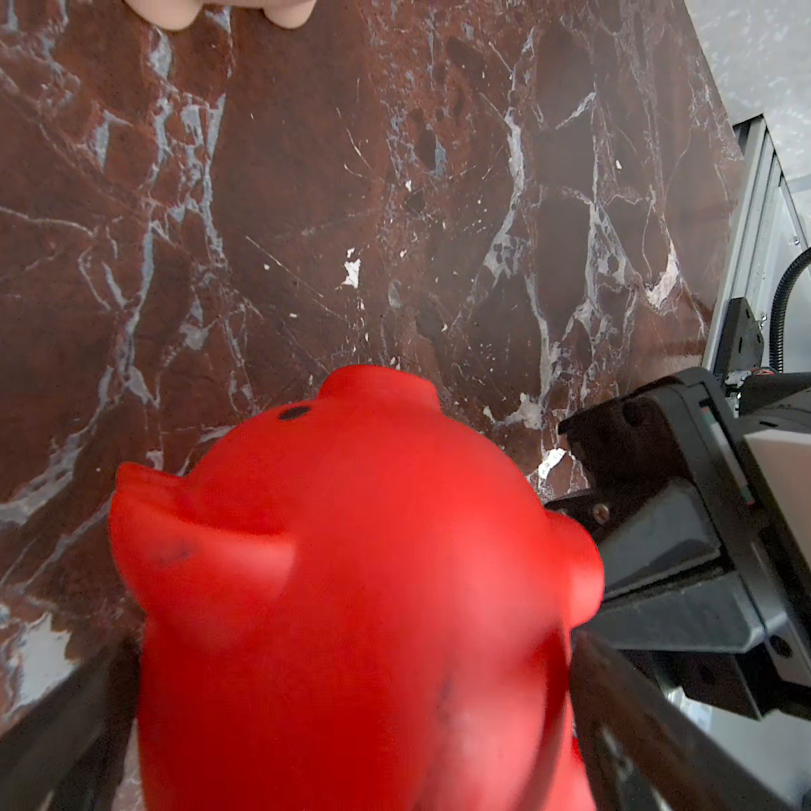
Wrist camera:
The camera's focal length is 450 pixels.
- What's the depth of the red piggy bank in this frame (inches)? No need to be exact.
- Approximately 3 in
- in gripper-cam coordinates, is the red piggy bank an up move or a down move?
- Up
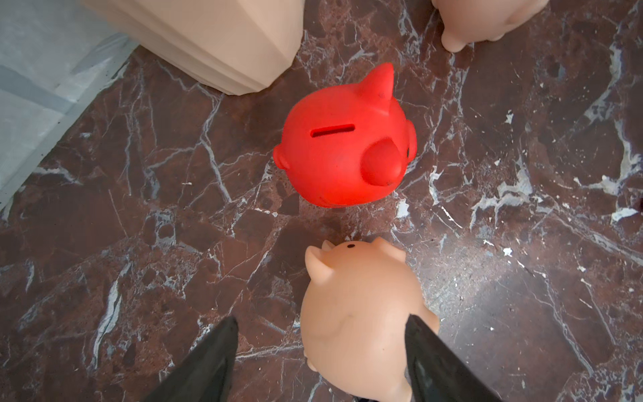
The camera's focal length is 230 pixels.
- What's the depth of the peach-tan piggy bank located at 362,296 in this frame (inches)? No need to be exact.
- Approximately 6 in
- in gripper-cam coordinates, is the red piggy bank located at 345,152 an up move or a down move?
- Up
